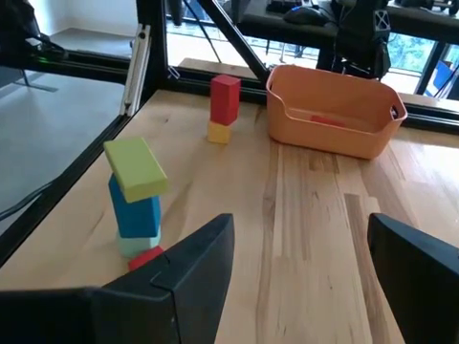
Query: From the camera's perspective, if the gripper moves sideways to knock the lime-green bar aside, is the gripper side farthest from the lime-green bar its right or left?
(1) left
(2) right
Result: (2) right
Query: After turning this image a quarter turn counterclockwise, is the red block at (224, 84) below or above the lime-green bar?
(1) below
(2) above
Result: (2) above
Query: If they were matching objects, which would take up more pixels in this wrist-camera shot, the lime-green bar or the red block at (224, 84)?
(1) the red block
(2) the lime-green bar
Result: (2) the lime-green bar
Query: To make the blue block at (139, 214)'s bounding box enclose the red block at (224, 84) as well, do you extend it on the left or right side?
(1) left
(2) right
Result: (2) right
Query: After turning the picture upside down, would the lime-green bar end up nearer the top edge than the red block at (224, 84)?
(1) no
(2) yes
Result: (2) yes
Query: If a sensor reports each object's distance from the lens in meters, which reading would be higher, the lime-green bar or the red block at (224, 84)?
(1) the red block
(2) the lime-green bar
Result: (1) the red block
